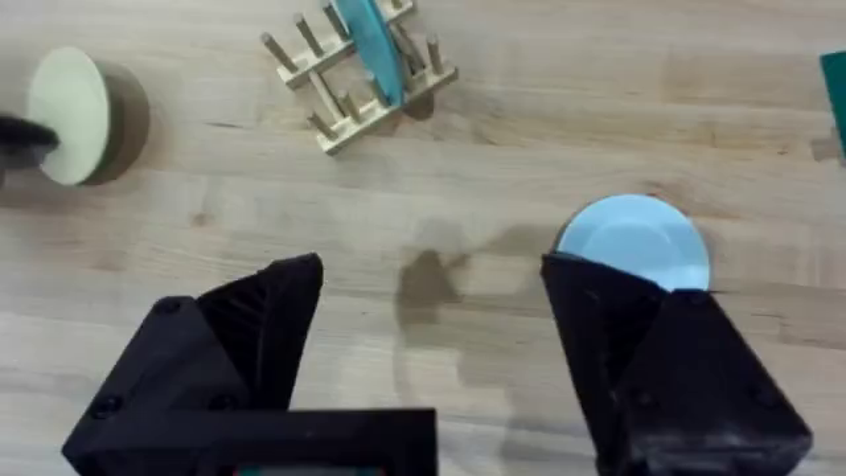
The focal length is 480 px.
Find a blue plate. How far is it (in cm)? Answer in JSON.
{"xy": [635, 241], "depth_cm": 37.7}
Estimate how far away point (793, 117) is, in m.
0.381
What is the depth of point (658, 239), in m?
0.375
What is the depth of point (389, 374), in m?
0.390
